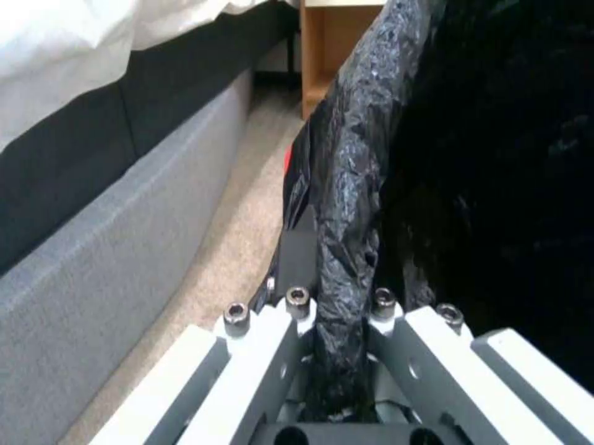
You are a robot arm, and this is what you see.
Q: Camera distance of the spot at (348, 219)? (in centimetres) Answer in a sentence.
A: From the lens, the spot at (348, 219) is about 9.7 cm away.
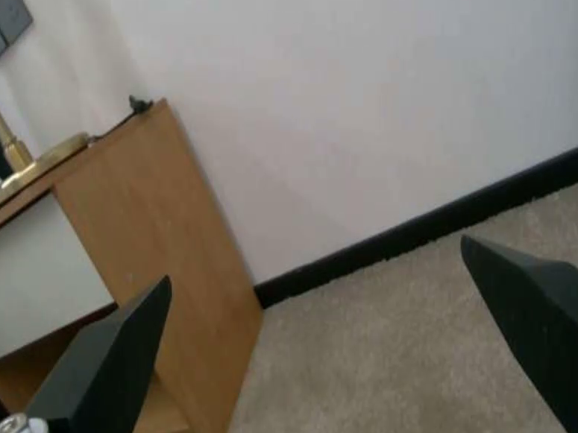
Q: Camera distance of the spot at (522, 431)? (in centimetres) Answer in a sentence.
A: From the lens, the spot at (522, 431) is about 41.1 cm away.
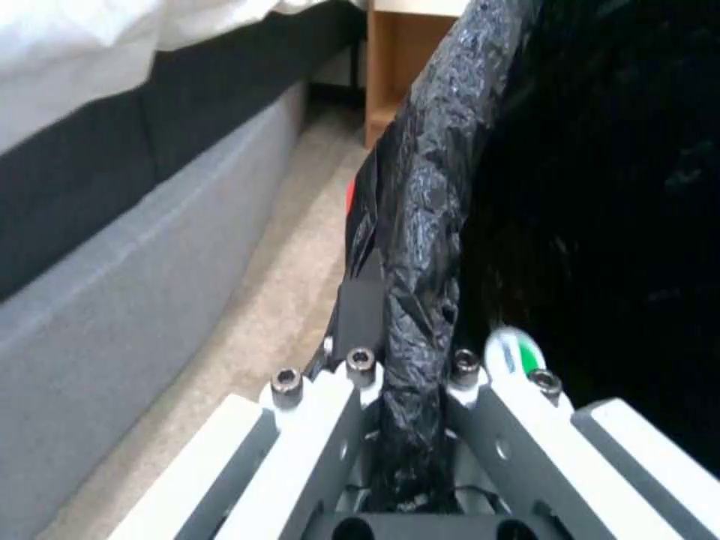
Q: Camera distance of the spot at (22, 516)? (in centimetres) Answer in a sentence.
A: From the lens, the spot at (22, 516) is about 32.1 cm away.
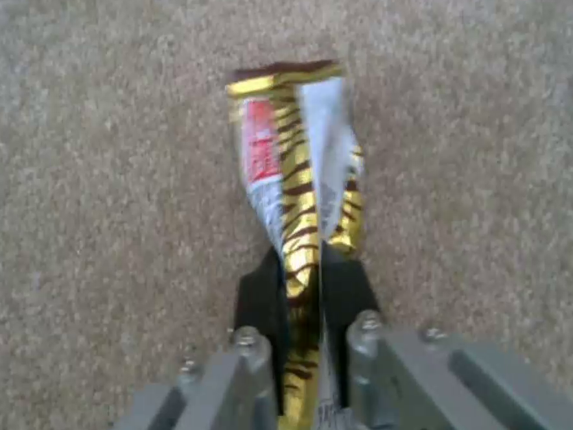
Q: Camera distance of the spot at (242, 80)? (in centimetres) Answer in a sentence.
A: From the lens, the spot at (242, 80) is about 12.9 cm away.
